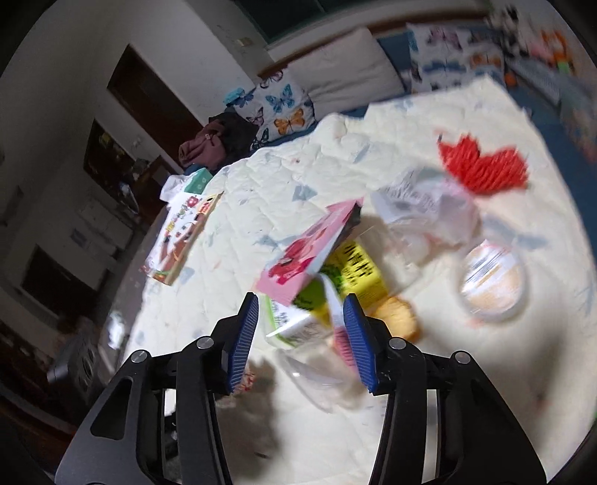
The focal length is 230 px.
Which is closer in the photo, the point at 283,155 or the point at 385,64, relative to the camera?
the point at 283,155

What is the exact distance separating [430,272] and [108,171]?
169.73 inches

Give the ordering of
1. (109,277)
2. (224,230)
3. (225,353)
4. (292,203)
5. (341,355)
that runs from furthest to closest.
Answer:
(109,277) > (224,230) > (292,203) > (341,355) > (225,353)

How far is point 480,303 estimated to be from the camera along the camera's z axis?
12.5 centimetres

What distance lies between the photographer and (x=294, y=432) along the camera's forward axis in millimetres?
155

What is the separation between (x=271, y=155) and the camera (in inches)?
20.00

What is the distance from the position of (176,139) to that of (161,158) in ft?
1.737

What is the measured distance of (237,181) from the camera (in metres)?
0.517

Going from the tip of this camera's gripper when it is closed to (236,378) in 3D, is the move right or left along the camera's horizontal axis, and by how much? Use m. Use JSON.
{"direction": "left", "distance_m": 0.025}

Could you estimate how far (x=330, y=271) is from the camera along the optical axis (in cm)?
18.9

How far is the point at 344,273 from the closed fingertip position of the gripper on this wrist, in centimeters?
6.2

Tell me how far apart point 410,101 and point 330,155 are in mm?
189

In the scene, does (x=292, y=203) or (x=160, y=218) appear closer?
(x=292, y=203)

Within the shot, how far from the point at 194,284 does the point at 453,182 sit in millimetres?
415

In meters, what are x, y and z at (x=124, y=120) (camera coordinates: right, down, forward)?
(-2.256, -1.540, 1.972)

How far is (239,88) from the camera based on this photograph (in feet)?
5.055

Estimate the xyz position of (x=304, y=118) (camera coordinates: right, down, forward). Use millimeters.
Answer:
(22, -781, 1327)

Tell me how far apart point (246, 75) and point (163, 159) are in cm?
174.8

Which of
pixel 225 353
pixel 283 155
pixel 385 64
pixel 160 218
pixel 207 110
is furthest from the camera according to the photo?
pixel 207 110

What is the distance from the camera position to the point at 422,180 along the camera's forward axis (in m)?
0.205

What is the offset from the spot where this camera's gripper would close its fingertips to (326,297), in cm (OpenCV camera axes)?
(1.9, 0.7, 4.6)

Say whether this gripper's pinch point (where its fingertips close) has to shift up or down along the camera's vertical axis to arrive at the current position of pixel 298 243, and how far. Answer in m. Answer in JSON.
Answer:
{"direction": "up", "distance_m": 0.034}

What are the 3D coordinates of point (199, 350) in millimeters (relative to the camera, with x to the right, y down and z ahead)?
(-36, 39, 70)

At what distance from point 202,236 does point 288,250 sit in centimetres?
31.8

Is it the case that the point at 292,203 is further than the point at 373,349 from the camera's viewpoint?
Yes

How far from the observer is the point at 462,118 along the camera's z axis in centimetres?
25.7

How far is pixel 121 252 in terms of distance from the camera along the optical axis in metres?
3.387
